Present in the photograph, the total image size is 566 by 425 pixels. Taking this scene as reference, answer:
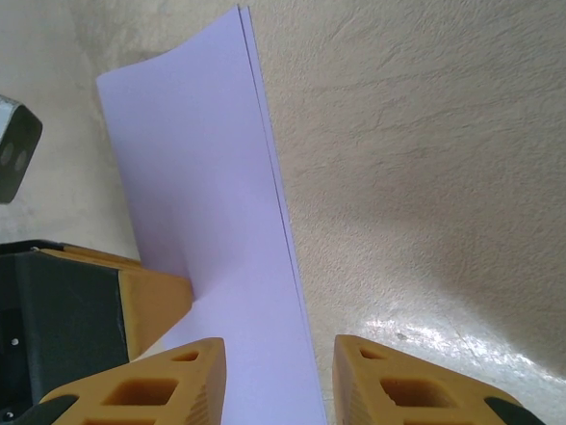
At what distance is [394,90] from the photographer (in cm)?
9.9

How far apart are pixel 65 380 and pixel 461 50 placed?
0.164m

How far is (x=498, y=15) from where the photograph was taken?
8.0cm

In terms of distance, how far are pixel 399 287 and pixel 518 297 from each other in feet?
0.100

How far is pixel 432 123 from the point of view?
0.094m

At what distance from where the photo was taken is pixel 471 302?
9.8 centimetres

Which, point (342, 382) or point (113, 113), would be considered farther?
point (113, 113)

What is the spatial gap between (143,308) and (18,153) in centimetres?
9.4

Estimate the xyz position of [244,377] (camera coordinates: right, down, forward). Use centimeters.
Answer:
(-1.9, 7.9, 18.1)

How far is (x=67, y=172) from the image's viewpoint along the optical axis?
280mm

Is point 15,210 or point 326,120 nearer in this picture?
point 326,120

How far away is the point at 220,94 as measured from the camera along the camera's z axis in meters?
0.145

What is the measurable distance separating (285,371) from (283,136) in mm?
97

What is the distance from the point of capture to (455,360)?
0.343 feet

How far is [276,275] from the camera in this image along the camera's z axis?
14.7 cm

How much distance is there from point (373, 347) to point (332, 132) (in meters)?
0.063

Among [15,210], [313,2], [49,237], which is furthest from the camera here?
[15,210]

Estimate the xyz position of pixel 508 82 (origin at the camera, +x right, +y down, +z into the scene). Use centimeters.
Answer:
(4.8, -2.8, 8.2)

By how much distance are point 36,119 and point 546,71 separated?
0.196 m

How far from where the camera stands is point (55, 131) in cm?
27.7

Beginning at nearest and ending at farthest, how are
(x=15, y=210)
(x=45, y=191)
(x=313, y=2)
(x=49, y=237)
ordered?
(x=313, y=2) → (x=45, y=191) → (x=49, y=237) → (x=15, y=210)

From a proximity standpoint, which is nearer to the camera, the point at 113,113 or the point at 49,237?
the point at 113,113

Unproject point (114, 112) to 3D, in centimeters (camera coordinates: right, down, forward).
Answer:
(-9.3, -5.5, 20.7)
